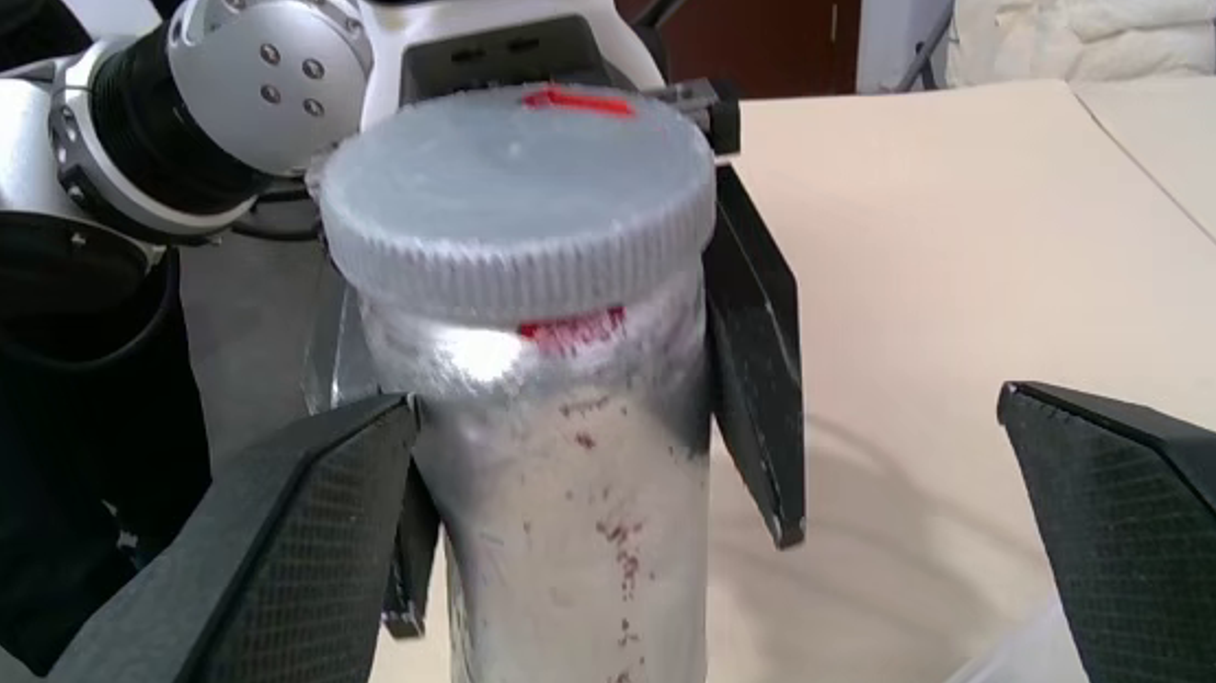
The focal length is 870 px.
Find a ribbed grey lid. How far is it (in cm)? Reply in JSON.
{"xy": [518, 204], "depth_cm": 9.4}
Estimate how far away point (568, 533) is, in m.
0.106
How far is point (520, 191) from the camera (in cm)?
9.7
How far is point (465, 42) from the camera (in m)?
0.150
